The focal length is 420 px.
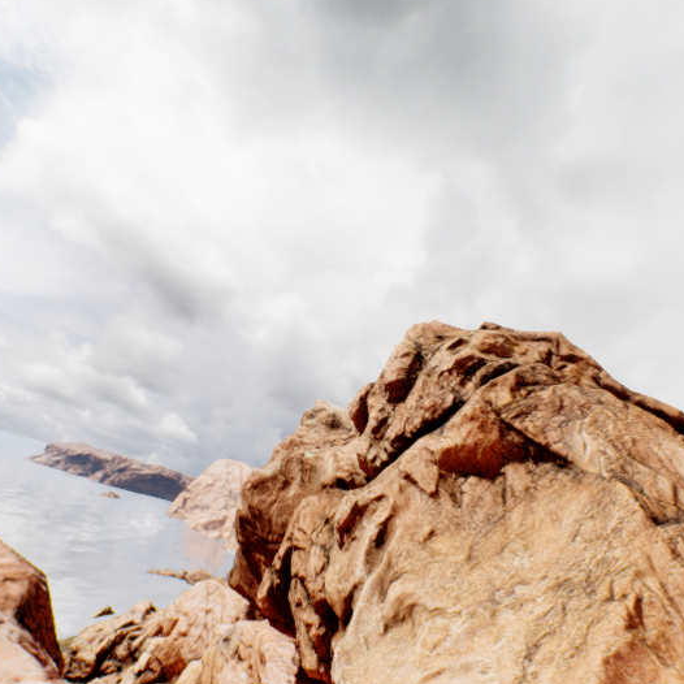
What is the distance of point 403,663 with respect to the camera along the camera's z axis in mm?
13703

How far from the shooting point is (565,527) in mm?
17249

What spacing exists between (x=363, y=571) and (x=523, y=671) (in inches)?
270

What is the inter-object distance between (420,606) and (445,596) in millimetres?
1043

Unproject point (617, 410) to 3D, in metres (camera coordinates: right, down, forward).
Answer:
(15.41, 3.99, 23.42)

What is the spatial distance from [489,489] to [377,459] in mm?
7027

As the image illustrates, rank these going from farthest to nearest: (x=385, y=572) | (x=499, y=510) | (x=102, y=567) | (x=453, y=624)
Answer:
(x=102, y=567)
(x=499, y=510)
(x=385, y=572)
(x=453, y=624)

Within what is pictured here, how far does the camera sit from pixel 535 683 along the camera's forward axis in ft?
39.9

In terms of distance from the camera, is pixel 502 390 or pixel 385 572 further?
pixel 502 390

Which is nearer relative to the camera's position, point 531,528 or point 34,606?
point 531,528

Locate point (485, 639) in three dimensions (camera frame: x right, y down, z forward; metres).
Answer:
(4.89, 10.19, 13.84)

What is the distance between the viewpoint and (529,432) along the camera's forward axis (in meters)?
21.4

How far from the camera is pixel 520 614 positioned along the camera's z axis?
14.5 metres

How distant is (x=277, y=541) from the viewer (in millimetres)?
34204

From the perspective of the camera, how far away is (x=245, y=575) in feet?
124

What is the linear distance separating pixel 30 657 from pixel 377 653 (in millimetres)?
14755

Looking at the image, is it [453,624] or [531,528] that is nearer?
[453,624]

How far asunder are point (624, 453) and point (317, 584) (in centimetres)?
1639

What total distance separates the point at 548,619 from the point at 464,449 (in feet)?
26.5

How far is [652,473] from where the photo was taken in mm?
19515

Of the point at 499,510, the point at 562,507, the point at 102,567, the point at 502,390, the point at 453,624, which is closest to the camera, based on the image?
the point at 453,624

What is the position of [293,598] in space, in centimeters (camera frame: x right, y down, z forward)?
(-266, 1423, 2225)

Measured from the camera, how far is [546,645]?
13.2m
